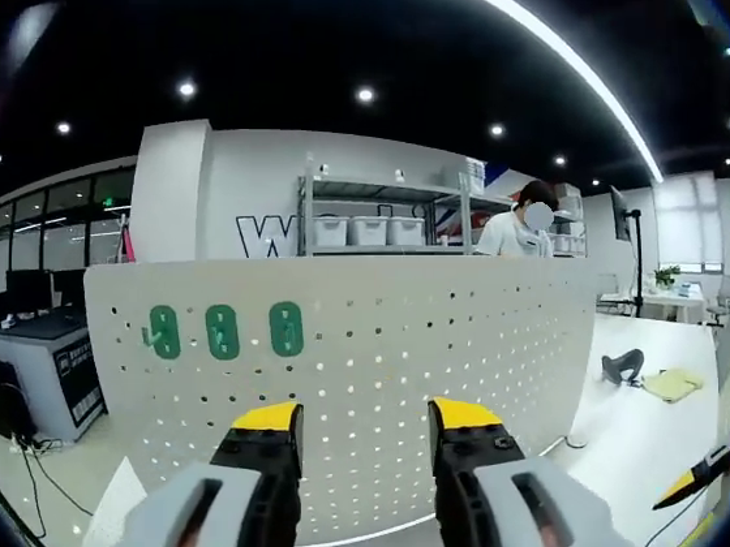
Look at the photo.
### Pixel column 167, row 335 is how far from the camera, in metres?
Roughly 0.2 m

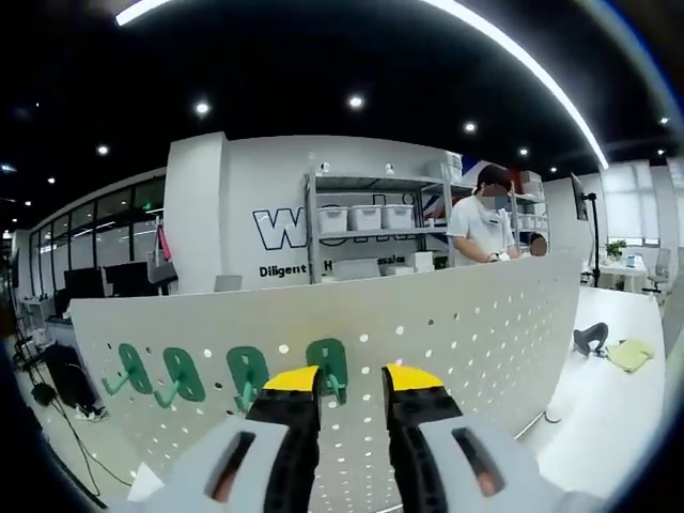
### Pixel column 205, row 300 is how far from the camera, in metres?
Roughly 0.1 m

